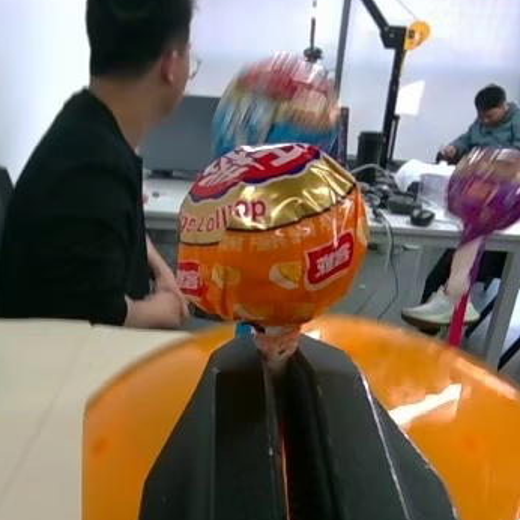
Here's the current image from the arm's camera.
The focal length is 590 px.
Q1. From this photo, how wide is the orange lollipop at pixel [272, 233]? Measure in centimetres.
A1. Roughly 3cm

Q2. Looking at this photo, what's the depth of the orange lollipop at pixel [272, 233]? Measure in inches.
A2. Roughly 3in

